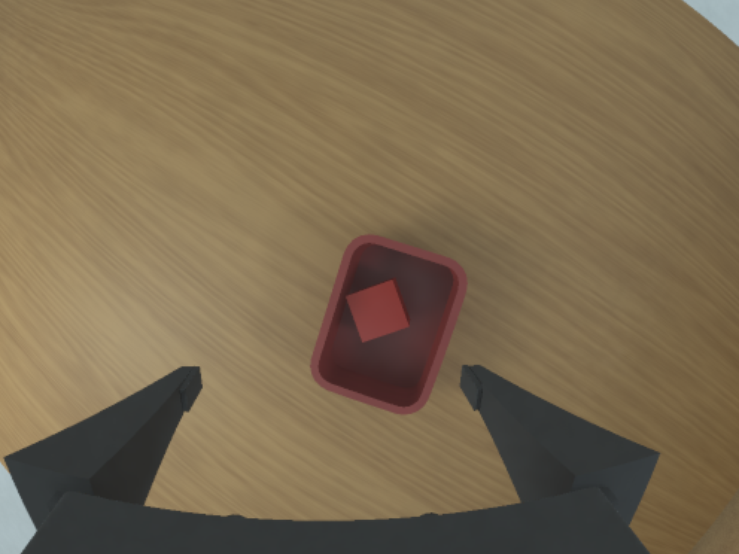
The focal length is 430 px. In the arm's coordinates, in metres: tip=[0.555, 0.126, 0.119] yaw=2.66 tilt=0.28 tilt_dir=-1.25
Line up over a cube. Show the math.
Cube: at (379, 310)
Going straight down, the gripper lands at: (379, 314)
Offset right in the image ≈ 0.000 m
Offset up in the image ≈ 0.002 m
Image right, in the arm's axes = (cos(yaw), sin(yaw)) = (cos(2.66), sin(2.66)) = (-0.886, 0.463)
Image up, in the arm's axes = (-sin(yaw), cos(yaw)) = (-0.463, -0.886)
Move = offset right × image right + offset up × image up = 0.000 × (-0.886, 0.463) + 0.002 × (-0.463, -0.886) = (-0.001, -0.002) m
Target = tip + move = (0.555, 0.126) + (-0.001, -0.002) = (0.554, 0.124) m
Length of the move = √((-0.001)² + (-0.002)²) = 0.002 m
Lined up already (within 0.02 m)? 0.002 < 0.02, so yes
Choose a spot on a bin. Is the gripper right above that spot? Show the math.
Bin: at (398, 353)
Going straight down, the gripper lands at: (379, 314)
Offset right in the image ≈ 0.013 m
Offset up in the image ≈ -0.040 m
Image right, in the arm's axes = (cos(yaw), sin(yaw)) = (cos(2.66), sin(2.66)) = (-0.886, 0.463)
Image up, in the arm's axes = (-sin(yaw), cos(yaw)) = (-0.463, -0.886)
Move = offset right × image right + offset up × image up = 0.013 × (-0.886, 0.463) + (-0.040) × (-0.463, -0.886) = (0.007, 0.041) m
Target = tip + move = (0.555, 0.126) + (0.007, 0.041) = (0.562, 0.167) m
Length of the move = √(0.007² + 0.041²) = 0.042 m
Lined up (within 0.02 m)? 0.042 ≥ 0.02, so no
